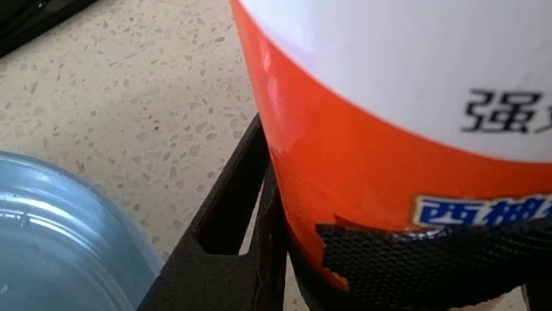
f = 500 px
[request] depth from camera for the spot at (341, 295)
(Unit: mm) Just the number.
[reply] 94
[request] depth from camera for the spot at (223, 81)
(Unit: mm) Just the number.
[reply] 227
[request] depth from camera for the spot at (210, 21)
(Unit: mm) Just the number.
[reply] 248
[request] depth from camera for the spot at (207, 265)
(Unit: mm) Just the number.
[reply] 87
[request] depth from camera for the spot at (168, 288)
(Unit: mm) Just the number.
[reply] 84
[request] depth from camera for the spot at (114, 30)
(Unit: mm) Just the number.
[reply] 252
